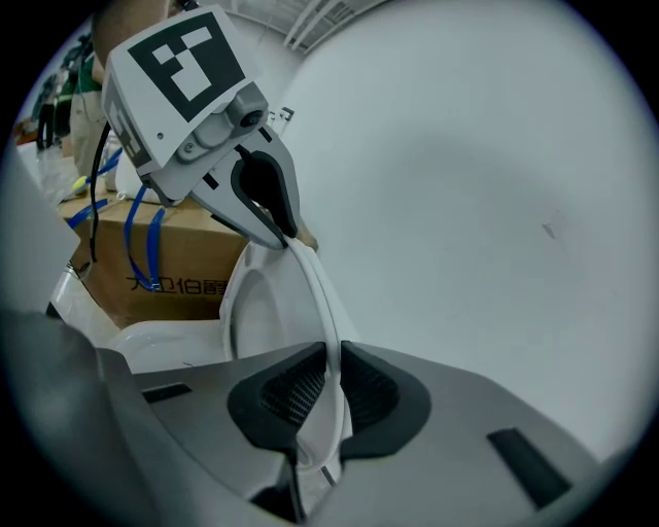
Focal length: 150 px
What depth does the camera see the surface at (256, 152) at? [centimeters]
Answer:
approximately 11.3 cm
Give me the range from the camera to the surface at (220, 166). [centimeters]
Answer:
approximately 9.1 cm
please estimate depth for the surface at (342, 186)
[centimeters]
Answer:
approximately 46.7 cm
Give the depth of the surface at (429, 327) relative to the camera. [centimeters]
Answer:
approximately 24.3 cm
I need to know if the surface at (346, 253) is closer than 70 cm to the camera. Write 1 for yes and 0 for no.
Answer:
1
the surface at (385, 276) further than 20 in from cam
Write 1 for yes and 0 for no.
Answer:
0
